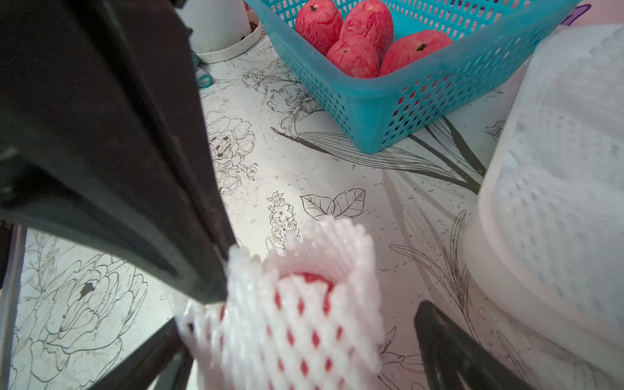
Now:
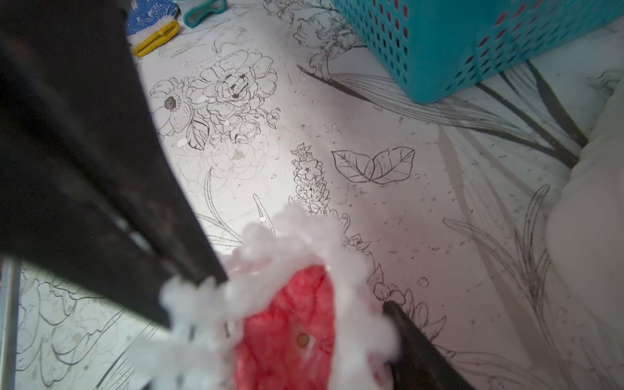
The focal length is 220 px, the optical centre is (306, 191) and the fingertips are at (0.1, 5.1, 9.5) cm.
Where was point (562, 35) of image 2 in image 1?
[467, 96]
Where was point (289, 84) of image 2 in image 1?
[264, 143]
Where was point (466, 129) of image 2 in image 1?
[403, 171]
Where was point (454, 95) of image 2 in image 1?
[393, 145]
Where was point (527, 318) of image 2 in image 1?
[457, 318]
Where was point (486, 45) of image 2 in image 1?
[410, 108]
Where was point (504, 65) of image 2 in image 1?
[427, 120]
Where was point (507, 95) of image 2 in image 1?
[431, 143]
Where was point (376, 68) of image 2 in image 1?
[333, 127]
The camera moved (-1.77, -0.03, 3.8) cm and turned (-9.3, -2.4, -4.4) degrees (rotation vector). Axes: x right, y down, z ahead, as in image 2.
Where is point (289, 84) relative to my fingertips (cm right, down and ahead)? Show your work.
In image 1: (264, 143)
Lens distortion: small, but non-square pixels can throw off triangulation
Depth ≈ 23.4 cm
Right of the camera ≈ -1.9 cm
Down from the camera ≈ -10.7 cm
Offset = (right, down, depth) − fingertips = (-1.9, -10.7, 23.4) − (0.1, 5.1, 9.5) = (-2.0, -15.8, 13.9) cm
Between the fingers? no
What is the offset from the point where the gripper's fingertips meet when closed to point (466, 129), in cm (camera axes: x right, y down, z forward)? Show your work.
In image 1: (403, 171)
Lens distortion: small
Without the rotation = (403, 171) rotated by (9.3, 2.4, 4.4) degrees = (420, 142)
Disparity in x = 420 − 466 = -46 px
Pixels from centre = 420 − 306 = 114 px
Depth = (focal length × move right − pixels from centre × move ahead) / disparity = (220 × (-1.77) − 114 × 3.8) / (-46) = (-389.4 − 433.2) / (-46) = -822.6 / (-46) = 17.9 cm
Right of the camera ≈ 13.0 cm
Down from the camera ≈ -4.7 cm
Offset = (right, down, depth) − fingertips = (13.0, -4.7, 17.9) − (0.1, 5.1, 9.5) = (12.9, -9.8, 8.4) cm
Between the fingers? no
